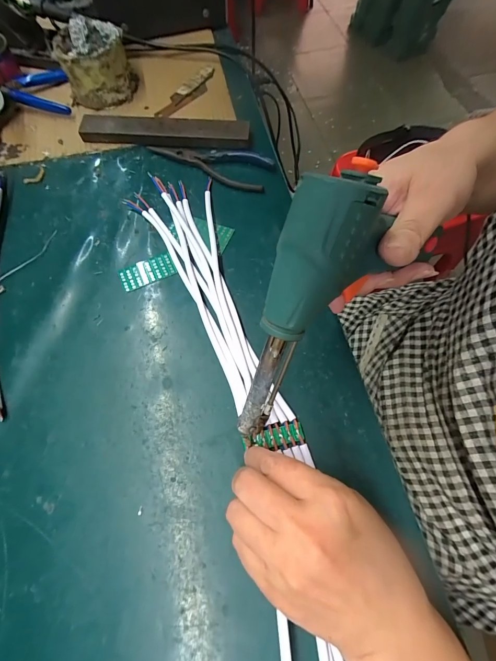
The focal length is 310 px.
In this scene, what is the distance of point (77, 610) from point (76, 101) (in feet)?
1.85

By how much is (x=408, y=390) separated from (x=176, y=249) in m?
0.27

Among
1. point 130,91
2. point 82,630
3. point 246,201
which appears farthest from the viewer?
point 130,91

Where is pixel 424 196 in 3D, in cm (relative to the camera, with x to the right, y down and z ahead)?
(9.8, -7.4, 18.0)

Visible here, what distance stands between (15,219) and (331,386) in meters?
0.40

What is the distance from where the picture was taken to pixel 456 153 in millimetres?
200

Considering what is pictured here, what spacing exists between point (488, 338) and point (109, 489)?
0.30m

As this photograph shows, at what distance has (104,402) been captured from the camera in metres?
0.27

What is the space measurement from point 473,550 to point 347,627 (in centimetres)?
16.6

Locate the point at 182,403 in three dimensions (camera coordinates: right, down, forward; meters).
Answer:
(-0.058, 0.064, 0.266)

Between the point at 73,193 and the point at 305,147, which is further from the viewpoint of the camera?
the point at 305,147

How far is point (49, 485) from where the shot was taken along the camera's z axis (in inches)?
9.46

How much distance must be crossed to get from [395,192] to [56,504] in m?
0.33

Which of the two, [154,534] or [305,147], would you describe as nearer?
[154,534]

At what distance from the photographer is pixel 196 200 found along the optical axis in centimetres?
35.9

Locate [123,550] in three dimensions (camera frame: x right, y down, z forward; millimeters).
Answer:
(-93, 164, 223)

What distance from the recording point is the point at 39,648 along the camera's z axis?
0.662 ft

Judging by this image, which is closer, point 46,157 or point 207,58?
point 46,157

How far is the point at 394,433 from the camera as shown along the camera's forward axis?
0.30 meters

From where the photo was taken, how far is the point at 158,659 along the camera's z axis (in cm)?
20.1

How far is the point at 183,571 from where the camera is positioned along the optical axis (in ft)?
0.72

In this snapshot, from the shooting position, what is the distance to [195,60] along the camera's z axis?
458 millimetres

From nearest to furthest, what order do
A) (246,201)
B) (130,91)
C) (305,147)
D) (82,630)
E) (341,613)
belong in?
1. (341,613)
2. (82,630)
3. (246,201)
4. (130,91)
5. (305,147)
